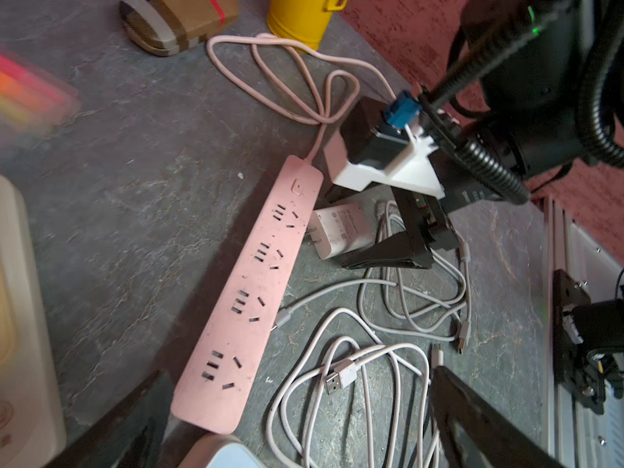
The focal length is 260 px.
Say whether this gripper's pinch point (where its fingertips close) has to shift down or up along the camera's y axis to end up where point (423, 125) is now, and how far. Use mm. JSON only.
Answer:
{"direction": "up", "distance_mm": 107}

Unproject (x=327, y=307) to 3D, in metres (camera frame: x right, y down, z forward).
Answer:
(0.014, 0.066, 0.255)

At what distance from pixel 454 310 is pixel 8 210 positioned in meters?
0.40

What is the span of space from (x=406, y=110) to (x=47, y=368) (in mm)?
244

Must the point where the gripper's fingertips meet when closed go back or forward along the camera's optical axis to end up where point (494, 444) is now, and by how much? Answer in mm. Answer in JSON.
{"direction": "back", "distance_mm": 28}

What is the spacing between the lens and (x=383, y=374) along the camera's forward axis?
0.820ft

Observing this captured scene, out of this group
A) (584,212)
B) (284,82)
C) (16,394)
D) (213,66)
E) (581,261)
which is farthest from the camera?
(584,212)

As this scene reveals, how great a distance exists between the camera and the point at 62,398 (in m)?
0.15

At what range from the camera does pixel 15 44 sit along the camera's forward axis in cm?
22.3

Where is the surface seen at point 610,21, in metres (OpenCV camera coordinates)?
(0.152, -0.102, 0.141)

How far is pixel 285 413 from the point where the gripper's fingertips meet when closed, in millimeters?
129

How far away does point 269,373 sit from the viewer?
0.681ft

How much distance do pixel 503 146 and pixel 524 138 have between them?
0.039ft

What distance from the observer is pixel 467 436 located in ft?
0.26

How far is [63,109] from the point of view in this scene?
0.21m

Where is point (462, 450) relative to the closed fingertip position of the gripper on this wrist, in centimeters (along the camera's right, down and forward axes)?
(5.0, 1.2, -1.3)

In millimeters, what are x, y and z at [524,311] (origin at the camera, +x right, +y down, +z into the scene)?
(301, 103, 389)

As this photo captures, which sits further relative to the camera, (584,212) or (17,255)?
(584,212)

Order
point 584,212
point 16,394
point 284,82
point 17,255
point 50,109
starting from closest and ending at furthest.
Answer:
point 16,394, point 17,255, point 50,109, point 284,82, point 584,212

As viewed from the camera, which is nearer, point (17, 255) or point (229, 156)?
point (17, 255)

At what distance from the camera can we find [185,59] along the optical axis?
30.6cm

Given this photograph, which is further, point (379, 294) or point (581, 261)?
point (581, 261)

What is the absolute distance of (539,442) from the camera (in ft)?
0.98

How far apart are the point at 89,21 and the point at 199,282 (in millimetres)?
296

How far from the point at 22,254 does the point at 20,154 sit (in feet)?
0.29

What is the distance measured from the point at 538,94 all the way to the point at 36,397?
0.33 metres

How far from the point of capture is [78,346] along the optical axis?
0.536ft
